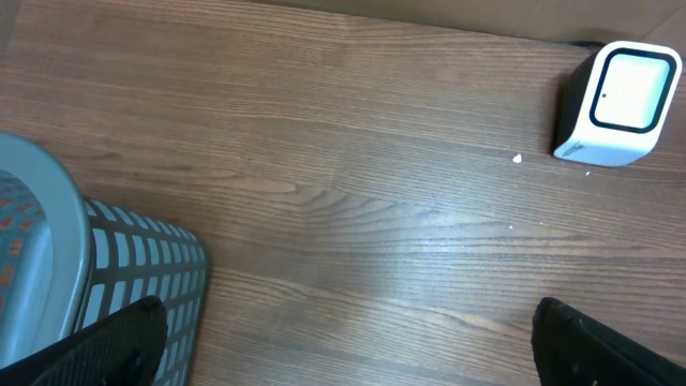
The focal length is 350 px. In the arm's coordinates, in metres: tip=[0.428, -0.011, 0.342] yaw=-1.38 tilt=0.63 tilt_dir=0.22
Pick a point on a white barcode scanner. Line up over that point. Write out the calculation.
White barcode scanner: at (623, 82)
Going straight down, the gripper lands at: (349, 268)
Gap right in the picture ~ 0.298 m
Gap up in the picture ~ 0.206 m
Picture right, in the arm's axes = (cos(yaw), sin(yaw)) = (cos(-1.38), sin(-1.38)) = (0.190, -0.982)
Picture up, in the arm's axes = (-sin(yaw), cos(yaw)) = (0.982, 0.190)
Move = gap right * picture right + gap up * picture up = 0.298 * (0.190, -0.982) + 0.206 * (0.982, 0.190) = (0.259, -0.253) m
Target = tip + move = (0.428, -0.011) + (0.259, -0.253) = (0.687, -0.264) m
Distance to move = sqrt(0.259**2 + (-0.253)**2) = 0.362 m
Lined up before moving (within 0.02 m)? 0.362 >= 0.02, so no
